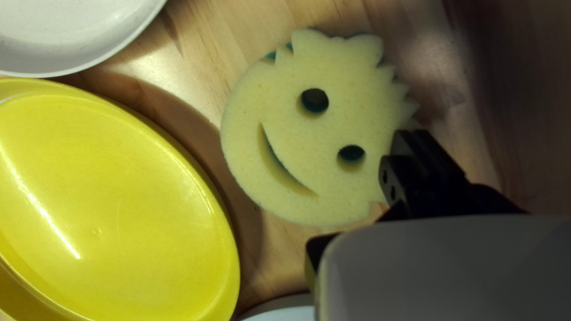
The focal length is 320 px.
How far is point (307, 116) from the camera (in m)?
0.156
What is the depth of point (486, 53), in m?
0.163
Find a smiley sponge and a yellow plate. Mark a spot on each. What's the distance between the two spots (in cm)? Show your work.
Smiley sponge: at (318, 107), depth: about 16.0 cm
Yellow plate: at (119, 254), depth: about 25.7 cm
Gap across the image: about 18.3 cm
Depth gap = 25.7 - 16.0 = 9.7 cm
Straight-line distance = sqrt(gap across the image^2 + depth gap^2) = sqrt(18.3^2 + 9.7^2) = 20.7 cm
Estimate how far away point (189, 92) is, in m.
0.196
